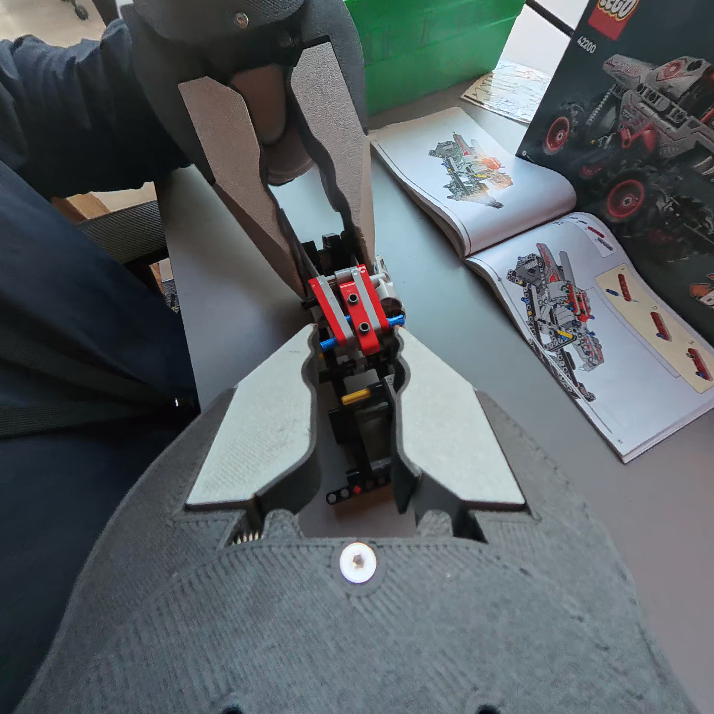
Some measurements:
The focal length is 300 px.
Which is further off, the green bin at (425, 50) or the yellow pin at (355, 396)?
the green bin
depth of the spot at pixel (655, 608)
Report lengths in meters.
0.172 meters
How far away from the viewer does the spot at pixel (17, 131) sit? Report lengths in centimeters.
23.6 centimeters
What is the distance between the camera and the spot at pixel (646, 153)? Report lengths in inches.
8.7 inches
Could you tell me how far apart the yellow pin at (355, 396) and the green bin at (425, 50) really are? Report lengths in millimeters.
386 millimeters
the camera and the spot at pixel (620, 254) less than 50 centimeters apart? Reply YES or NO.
YES
